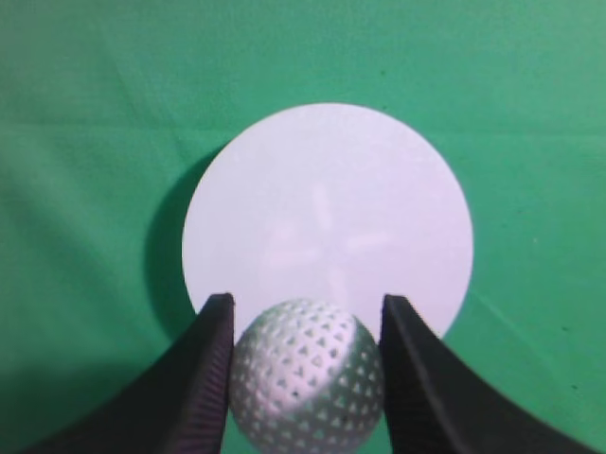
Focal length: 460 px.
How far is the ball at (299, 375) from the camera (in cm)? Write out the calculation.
Real size ~ 3.3 cm
Endpoints: (231, 375), (382, 375)
Size in pixels = 382 - 231 = 151 px
Depth = focal length * real size / size in pixels = 460 * 3.3 / 151 = 10.1 cm
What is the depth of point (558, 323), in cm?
19.0
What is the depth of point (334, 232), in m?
0.19
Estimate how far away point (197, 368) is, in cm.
8.2
